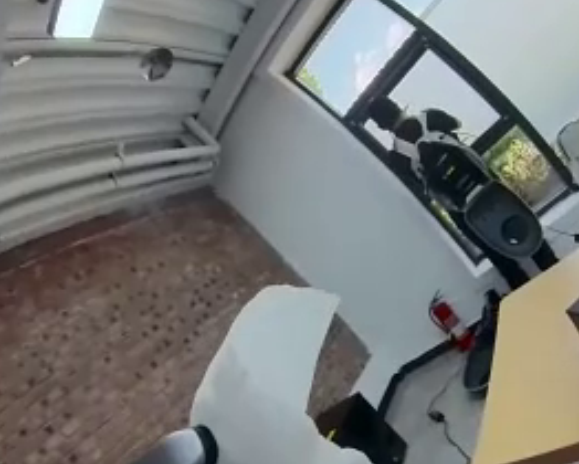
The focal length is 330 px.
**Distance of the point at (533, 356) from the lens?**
The estimated depth of the point at (533, 356) from the camera is 0.50m.

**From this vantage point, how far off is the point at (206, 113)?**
Looking through the camera, the point at (206, 113) is about 2.87m away.

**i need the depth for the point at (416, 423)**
The point at (416, 423) has a depth from the camera of 1.82m.

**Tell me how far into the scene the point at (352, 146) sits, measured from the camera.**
The depth of the point at (352, 146) is 2.58m.

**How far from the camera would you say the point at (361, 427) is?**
The camera is separated from the point at (361, 427) by 1.57m.

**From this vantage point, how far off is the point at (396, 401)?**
The z-distance from the camera to the point at (396, 401) is 2.31m.

